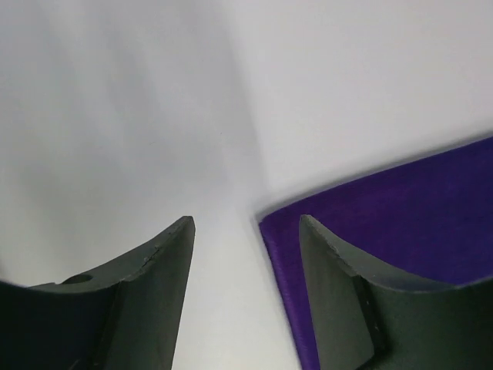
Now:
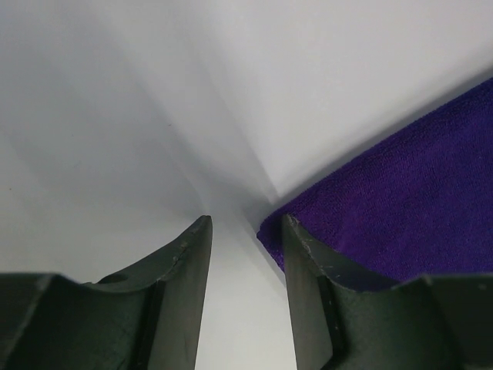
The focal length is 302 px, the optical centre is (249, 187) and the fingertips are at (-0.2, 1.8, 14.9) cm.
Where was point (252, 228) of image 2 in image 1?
[250, 225]
